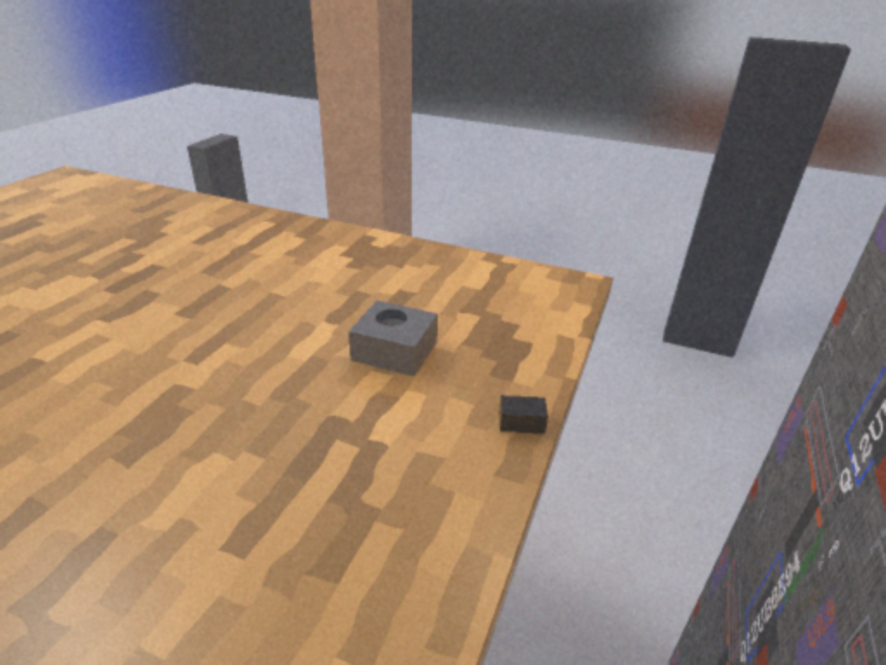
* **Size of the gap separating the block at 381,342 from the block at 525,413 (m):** 0.11
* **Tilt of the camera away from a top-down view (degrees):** 56
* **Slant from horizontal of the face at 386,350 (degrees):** 89
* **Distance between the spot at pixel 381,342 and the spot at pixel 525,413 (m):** 0.18
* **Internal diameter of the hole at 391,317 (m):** 0.04
